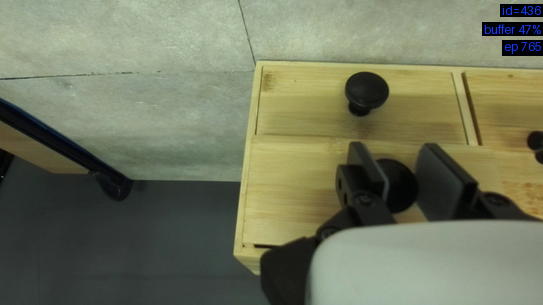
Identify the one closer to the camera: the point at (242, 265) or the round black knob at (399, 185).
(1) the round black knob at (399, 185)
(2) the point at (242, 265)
(1) the round black knob at (399, 185)
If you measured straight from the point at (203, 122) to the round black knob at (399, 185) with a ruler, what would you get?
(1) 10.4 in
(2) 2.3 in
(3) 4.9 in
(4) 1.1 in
(1) 10.4 in
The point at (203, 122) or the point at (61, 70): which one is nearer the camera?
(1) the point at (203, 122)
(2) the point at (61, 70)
(2) the point at (61, 70)
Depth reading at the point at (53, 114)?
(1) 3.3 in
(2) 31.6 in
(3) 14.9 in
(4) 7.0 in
(3) 14.9 in
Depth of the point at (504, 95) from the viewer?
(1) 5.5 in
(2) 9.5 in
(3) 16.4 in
(2) 9.5 in
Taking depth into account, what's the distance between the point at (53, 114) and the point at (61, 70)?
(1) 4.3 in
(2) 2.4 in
(1) 4.3 in
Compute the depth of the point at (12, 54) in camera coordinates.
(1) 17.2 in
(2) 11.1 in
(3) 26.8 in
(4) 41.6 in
(2) 11.1 in
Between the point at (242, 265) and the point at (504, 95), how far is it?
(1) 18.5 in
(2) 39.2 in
(1) 18.5 in
